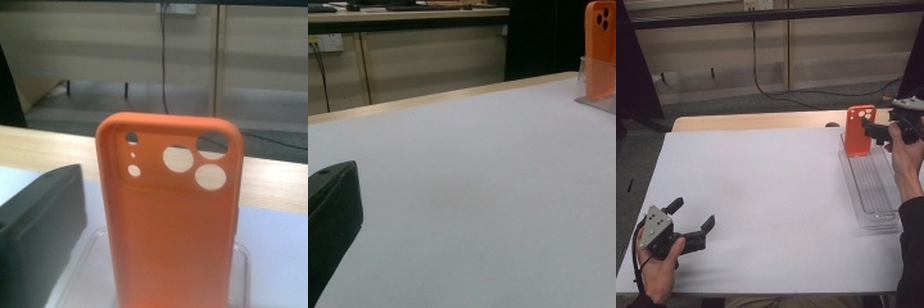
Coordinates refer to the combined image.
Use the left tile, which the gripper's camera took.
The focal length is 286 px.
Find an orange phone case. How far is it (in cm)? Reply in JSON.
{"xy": [173, 217], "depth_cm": 16.5}
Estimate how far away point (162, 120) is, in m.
0.138
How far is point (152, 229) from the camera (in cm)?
17.1
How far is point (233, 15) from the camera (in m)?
1.173
